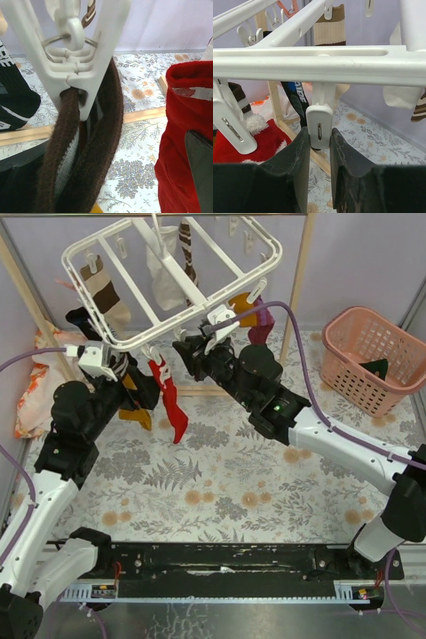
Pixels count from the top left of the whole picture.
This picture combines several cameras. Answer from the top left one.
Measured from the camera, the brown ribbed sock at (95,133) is 0.086 metres away.
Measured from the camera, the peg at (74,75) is 0.078 metres away.
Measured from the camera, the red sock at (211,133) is 0.114 metres away.
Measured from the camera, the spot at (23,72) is 0.551 metres away.
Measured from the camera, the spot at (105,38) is 0.068 metres away.
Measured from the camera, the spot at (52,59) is 0.077 metres away.
